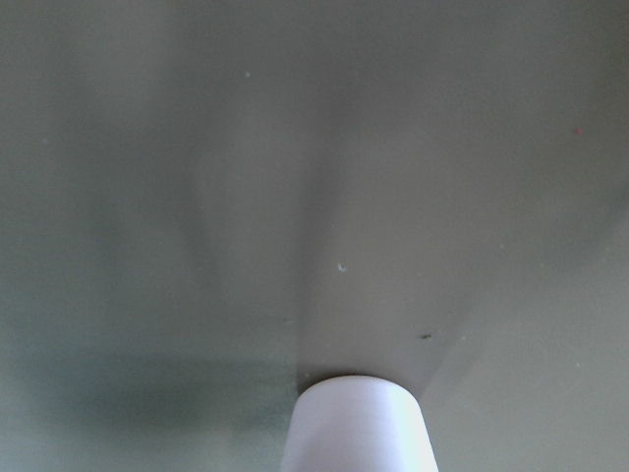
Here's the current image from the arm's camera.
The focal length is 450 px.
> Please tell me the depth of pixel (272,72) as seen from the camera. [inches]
Approximately 4.5 inches
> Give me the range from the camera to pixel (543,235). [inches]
Approximately 5.7 inches
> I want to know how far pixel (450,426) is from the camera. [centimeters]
Approximately 22.4 centimeters
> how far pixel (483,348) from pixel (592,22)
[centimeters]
Approximately 12.3 centimeters
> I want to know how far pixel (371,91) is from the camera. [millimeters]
Approximately 116 millimeters
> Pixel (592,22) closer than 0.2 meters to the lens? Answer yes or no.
Yes
